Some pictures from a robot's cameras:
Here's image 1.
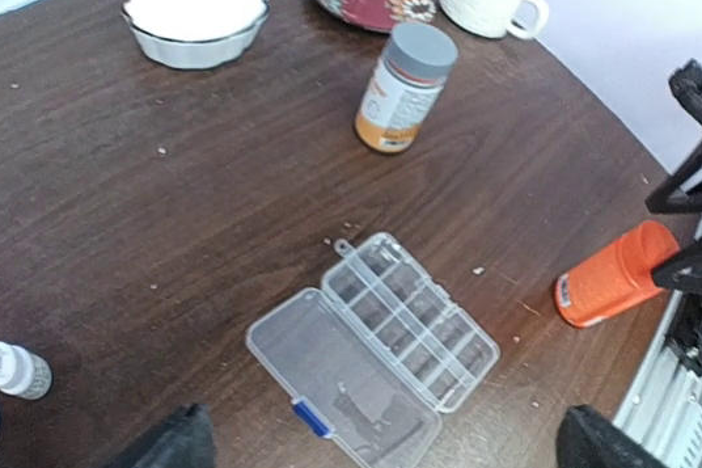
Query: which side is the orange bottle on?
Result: right
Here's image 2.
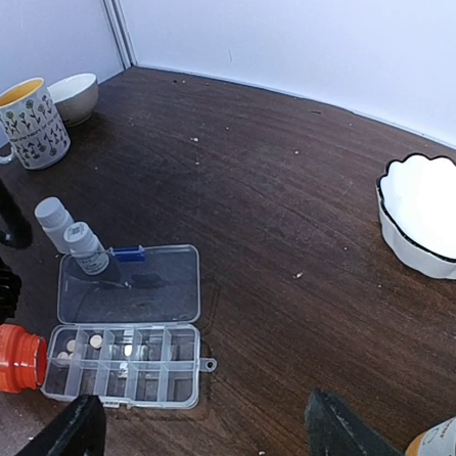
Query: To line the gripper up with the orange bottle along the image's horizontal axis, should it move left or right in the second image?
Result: left
